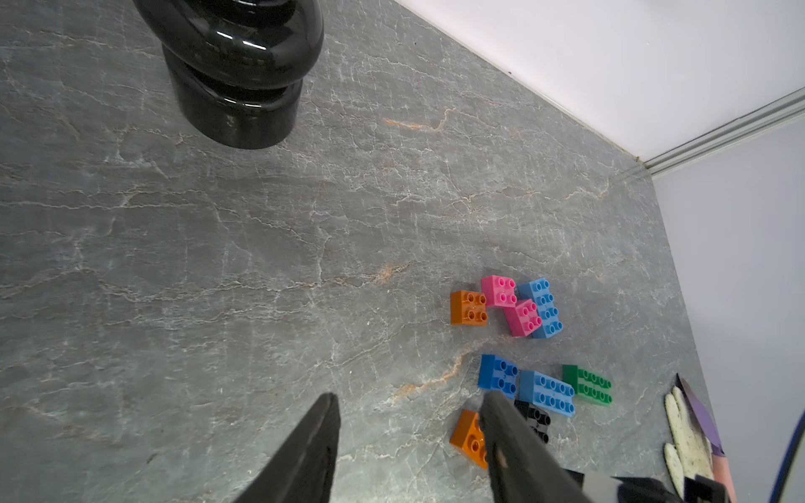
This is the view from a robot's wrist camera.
Someone who gets it right says the orange brick @ (x=468, y=441) is on which side of the gripper in the camera view, left or right?

right

Annotating this image, I draw a line starting at the pink brick @ (x=496, y=285) and ending at the gripper. Does it head right or left?

left

With a gradient filter shading the lower part of the frame, which of the orange brick @ (x=468, y=441) or the pink brick @ (x=496, y=285) receives heavier shading?

the orange brick

Which way should a virtual pan shift the view, right or left, so that the glossy black pot @ (x=241, y=49) drifts toward the centre?

left

